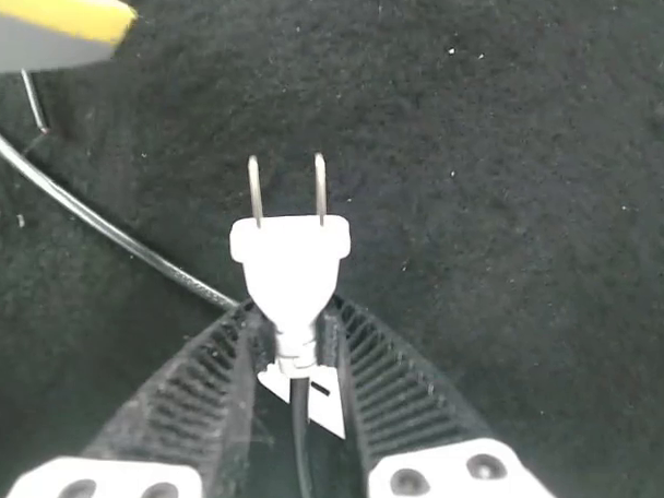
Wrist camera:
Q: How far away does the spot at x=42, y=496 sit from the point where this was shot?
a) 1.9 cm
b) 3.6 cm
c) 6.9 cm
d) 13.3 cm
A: c
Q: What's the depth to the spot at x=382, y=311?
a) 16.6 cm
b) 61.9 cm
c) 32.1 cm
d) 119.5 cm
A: a
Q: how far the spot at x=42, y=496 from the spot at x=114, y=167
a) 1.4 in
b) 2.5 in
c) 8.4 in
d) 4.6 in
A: d
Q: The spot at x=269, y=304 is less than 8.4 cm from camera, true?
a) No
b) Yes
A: a
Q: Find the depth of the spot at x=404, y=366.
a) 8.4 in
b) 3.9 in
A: b
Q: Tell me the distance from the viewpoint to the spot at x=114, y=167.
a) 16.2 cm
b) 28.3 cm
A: a
